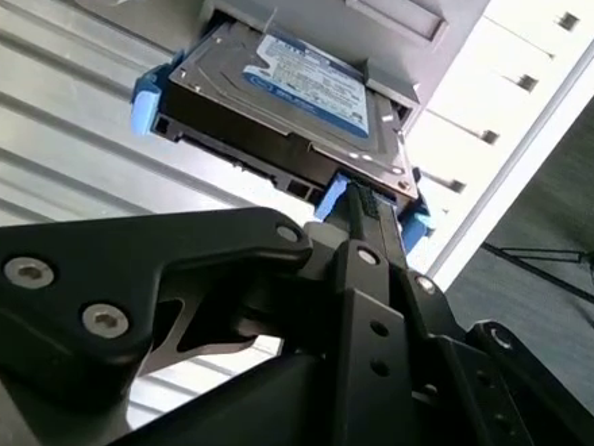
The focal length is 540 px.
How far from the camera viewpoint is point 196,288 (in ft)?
0.328

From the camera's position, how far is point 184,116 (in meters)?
0.194

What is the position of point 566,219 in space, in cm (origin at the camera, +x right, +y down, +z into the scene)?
(65.5, -0.8, 126.8)

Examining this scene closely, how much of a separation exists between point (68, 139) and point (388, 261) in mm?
303

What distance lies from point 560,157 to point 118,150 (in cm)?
110.0

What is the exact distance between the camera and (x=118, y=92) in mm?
351

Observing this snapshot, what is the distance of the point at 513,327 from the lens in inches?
56.79

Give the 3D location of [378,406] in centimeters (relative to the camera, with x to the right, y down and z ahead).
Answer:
(1.2, 2.7, 7.6)

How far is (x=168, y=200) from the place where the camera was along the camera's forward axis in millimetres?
387

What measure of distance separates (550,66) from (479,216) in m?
0.108

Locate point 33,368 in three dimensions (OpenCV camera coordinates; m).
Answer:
(-0.035, 0.020, 0.072)

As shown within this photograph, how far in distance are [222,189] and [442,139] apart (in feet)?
0.503

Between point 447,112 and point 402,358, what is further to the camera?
point 447,112

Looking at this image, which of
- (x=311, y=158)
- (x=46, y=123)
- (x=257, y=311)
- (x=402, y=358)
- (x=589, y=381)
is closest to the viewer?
(x=402, y=358)

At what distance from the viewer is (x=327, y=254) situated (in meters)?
0.128

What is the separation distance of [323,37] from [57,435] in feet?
0.935

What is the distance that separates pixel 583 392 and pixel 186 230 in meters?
1.753

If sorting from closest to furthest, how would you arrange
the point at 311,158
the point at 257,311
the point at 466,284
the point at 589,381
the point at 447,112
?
the point at 257,311, the point at 311,158, the point at 447,112, the point at 466,284, the point at 589,381

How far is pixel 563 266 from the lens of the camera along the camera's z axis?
127.1 cm

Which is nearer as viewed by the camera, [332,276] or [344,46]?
[332,276]

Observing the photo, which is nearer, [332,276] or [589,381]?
[332,276]

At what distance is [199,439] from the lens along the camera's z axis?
0.068m

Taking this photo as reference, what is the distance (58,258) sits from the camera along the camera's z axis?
8.3 centimetres
